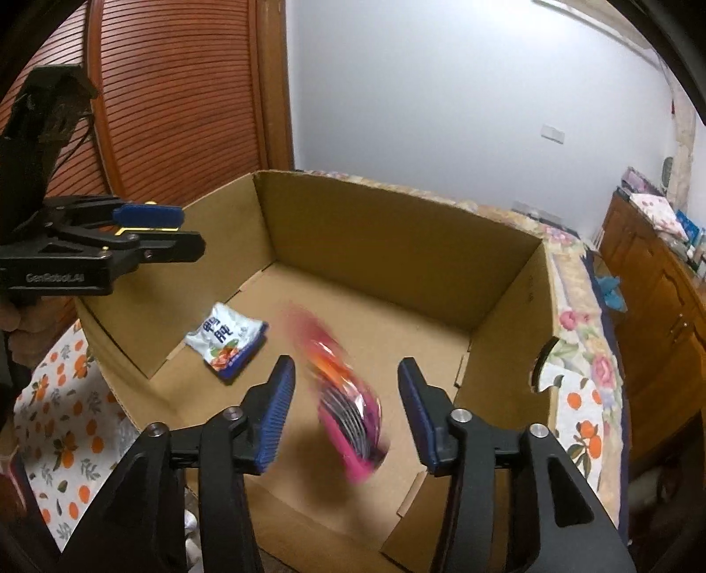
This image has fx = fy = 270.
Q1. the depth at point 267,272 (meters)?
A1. That's 0.333 meters.

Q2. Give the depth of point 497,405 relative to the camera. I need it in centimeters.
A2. I'd say 13.1 centimeters.

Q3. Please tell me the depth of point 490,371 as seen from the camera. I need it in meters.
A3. 0.169 meters.

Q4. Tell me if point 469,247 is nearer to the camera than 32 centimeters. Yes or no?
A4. yes

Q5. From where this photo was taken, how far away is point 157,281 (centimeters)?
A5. Roughly 21.0 centimeters.

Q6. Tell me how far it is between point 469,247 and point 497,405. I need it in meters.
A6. Looks like 0.130 meters.

